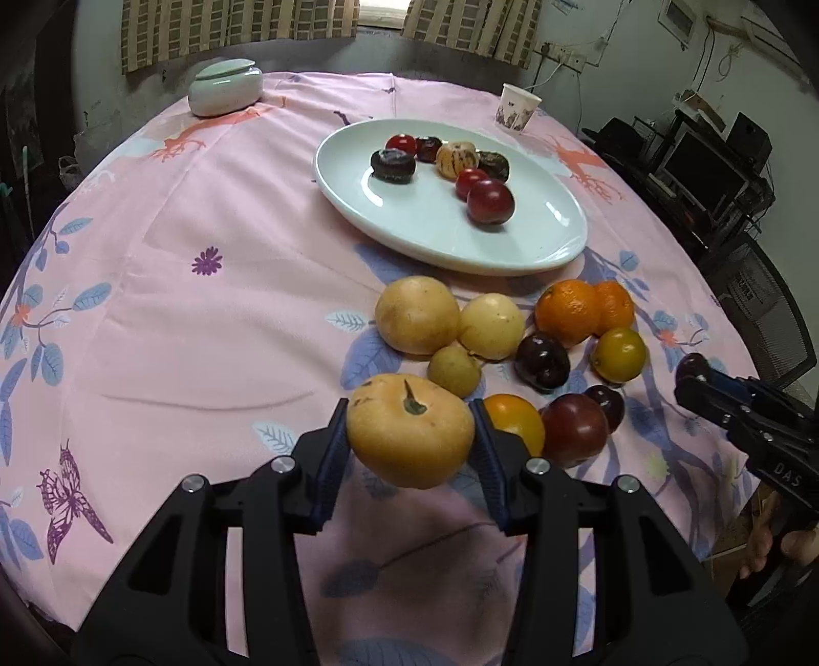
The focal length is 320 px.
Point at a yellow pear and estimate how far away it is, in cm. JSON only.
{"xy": [409, 430], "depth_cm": 9.3}
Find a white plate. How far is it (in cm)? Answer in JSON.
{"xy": [511, 242], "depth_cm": 24.9}
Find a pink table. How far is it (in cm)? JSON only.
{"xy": [179, 332], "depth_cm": 15.2}
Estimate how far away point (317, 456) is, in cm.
8.3
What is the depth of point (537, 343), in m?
0.166
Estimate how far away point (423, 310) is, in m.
0.158
